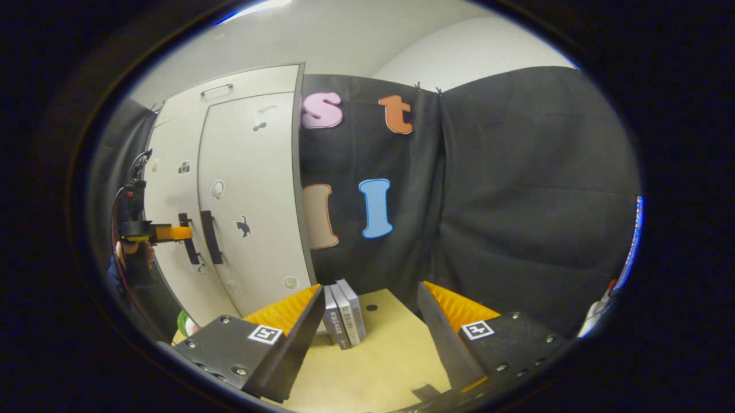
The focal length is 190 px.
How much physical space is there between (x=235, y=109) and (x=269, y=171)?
22.9 cm

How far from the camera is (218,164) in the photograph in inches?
12.31

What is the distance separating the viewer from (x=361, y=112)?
760mm

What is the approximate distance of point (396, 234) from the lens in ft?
2.877

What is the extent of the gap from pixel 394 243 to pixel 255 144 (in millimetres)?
755

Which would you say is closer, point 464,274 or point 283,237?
point 283,237

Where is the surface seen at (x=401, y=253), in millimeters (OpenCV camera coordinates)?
(167, 245, 900)

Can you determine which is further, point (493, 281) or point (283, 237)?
point (493, 281)

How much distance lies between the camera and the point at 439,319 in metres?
0.089

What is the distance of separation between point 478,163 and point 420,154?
0.946ft

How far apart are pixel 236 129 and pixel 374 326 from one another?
3.017ft

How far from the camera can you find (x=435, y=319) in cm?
9.6

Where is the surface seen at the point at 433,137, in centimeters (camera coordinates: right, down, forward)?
(33.6, -42.8, 84.5)

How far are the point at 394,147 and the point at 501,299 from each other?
0.972 m

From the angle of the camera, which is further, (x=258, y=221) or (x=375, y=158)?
(x=375, y=158)

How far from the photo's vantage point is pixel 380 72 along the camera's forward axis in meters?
2.090

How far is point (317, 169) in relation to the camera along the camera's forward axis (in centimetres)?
72.7

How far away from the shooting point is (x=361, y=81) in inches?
30.59

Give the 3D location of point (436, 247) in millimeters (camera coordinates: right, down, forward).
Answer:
(376, 235, 966)

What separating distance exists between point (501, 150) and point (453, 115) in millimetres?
374

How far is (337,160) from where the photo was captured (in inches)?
29.43
